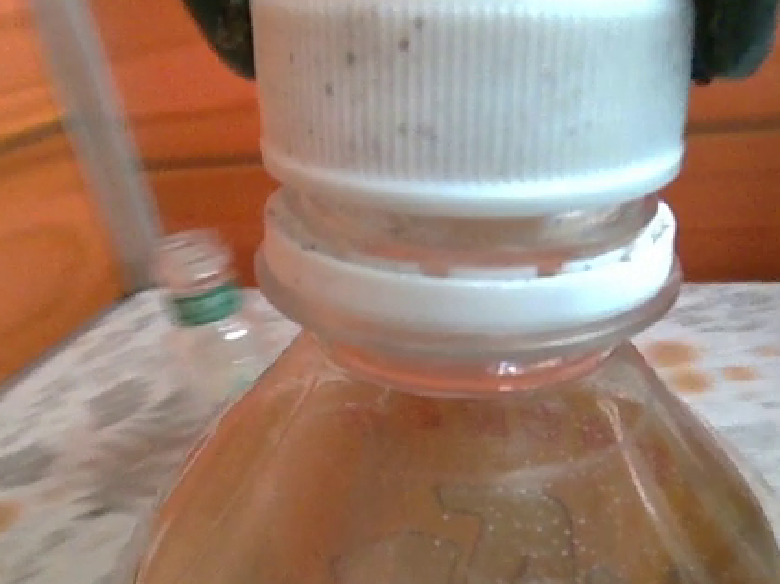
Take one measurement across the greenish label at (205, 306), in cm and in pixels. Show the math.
Actual size ≈ 3.7 cm
Opposite edges: (176, 314), (240, 297)
Size in the image = √((240 − 176)² + (314 − 297)²) = 66 px
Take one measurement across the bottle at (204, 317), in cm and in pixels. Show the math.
Actual size ≈ 4.5 cm
Opposite edges: (172, 330), (246, 302)
Size in the image = √((246 − 172)² + (330 − 302)²) = 79 px
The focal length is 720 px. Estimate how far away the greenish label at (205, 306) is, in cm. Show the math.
Distance = focal length × actual size / size in the image = 720 × 3.7 / 66 = 40.4 cm
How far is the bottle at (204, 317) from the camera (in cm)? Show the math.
Distance = focal length × actual size / size in the image = 720 × 4.5 / 79 = 41.0 cm
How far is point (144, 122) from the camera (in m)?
0.750
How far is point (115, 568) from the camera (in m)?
0.414
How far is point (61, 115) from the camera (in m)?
0.731
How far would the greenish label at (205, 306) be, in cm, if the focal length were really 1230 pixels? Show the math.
Distance = focal length × actual size / size in the image = 1230 × 3.7 / 66 = 69.0 cm
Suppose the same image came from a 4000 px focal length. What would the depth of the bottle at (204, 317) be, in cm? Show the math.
Distance = focal length × actual size / size in the image = 4000 × 4.5 / 79 = 227.8 cm
